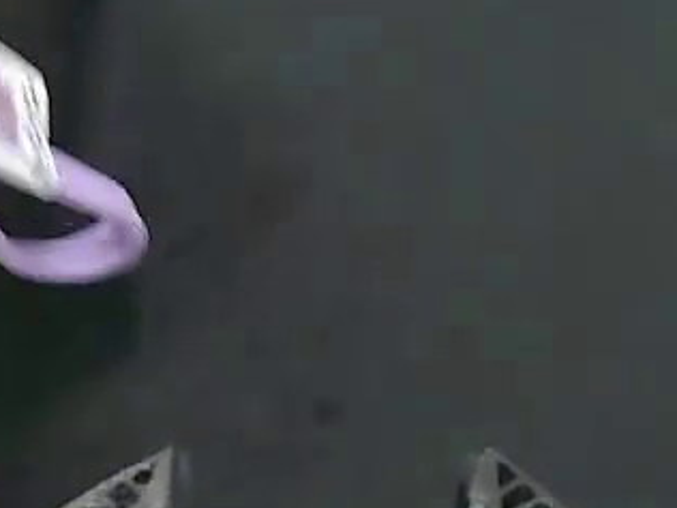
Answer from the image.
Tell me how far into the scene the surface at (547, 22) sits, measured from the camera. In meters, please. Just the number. 0.345
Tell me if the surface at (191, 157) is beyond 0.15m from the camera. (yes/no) Yes
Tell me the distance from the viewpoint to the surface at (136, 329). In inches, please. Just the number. 10.6
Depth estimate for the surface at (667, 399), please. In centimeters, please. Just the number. 29.8
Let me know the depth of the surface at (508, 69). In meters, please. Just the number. 0.334
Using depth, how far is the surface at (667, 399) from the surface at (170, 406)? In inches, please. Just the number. 5.9
